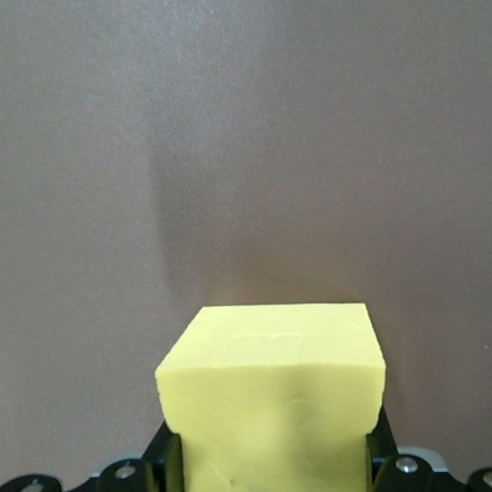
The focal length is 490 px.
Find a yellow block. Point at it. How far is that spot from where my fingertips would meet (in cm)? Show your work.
Where the fingertips would meet: at (278, 421), depth ≈ 16.4 cm
Yellow block: at (270, 390), depth ≈ 12.6 cm
Ahead = object depth - fingertip depth = 12.6 - 16.4 = -3.8 cm
Right of the fingertips ≈ 0.0 cm
Down from the fingertips ≈ -2.2 cm
Distance = √(ahead² + right² + down²) = √((-3.8)² + 0.0² + (-2.2)²) = 4.4 cm
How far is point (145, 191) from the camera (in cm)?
18.0
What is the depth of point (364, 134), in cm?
17.9
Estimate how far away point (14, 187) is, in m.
0.18
